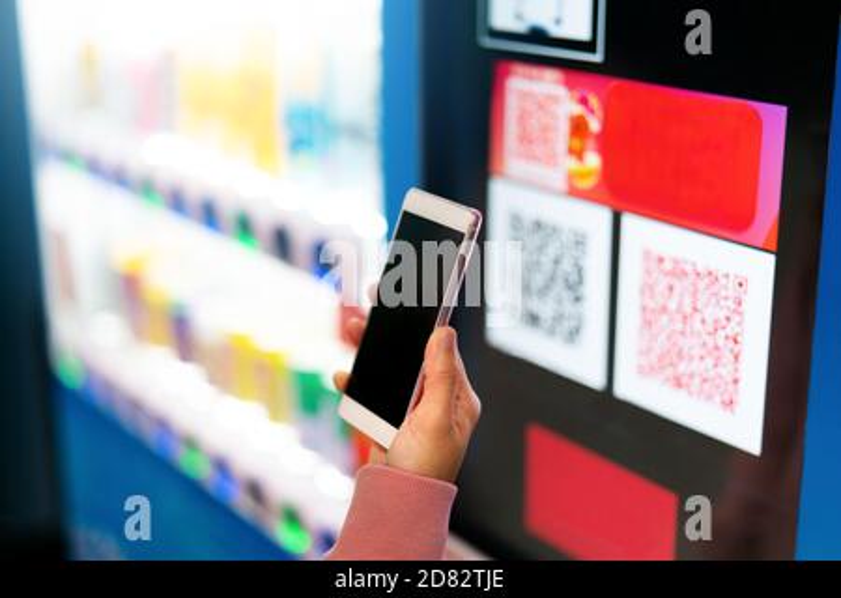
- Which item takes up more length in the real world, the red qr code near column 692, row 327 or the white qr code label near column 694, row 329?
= white qr code label
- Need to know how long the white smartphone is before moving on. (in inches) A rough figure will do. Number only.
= 6
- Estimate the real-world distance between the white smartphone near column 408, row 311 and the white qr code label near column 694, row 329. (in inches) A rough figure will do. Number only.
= 7
